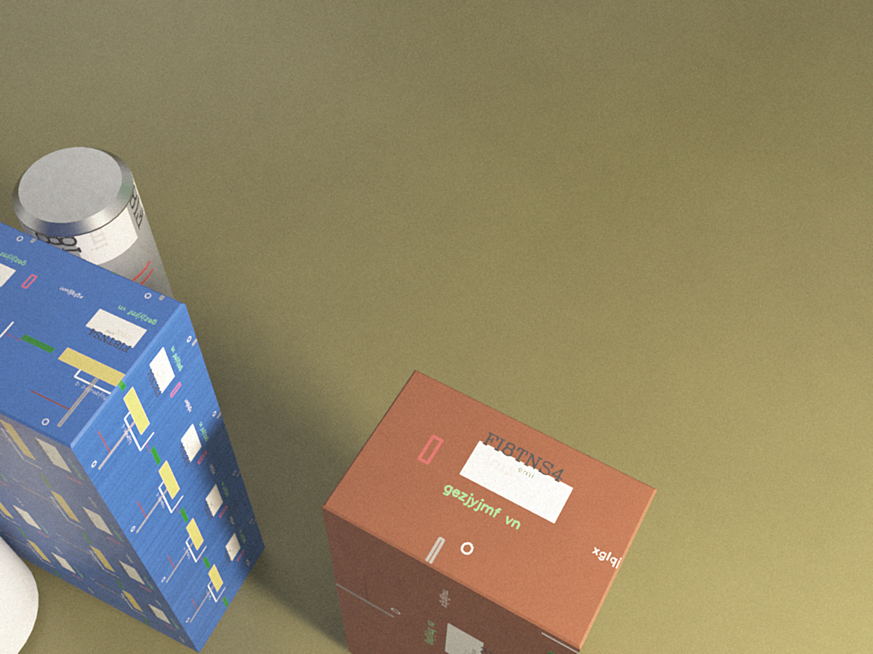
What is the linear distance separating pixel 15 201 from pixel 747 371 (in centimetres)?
38.5

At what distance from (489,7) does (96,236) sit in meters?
0.391

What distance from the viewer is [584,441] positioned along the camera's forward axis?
1.732 feet

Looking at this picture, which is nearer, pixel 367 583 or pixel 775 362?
pixel 367 583

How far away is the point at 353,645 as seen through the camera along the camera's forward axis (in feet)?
1.475

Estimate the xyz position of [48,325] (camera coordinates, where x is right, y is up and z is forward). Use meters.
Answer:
(-0.121, 0.001, 0.311)

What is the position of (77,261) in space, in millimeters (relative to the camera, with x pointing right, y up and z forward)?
(-117, 21, 325)

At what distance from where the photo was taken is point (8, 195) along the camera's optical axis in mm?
614

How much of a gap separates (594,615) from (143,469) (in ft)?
0.511

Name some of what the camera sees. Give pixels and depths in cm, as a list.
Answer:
- box (474, 532): 32.1 cm

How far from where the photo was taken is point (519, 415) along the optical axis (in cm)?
53.6

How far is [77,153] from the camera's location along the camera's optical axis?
17.87 inches

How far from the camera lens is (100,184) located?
1.456 feet

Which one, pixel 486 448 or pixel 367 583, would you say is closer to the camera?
pixel 486 448

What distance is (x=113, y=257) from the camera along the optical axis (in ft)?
1.490

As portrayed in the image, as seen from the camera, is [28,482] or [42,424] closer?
[42,424]

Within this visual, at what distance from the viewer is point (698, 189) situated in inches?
24.75

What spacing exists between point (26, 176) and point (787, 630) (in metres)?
0.411
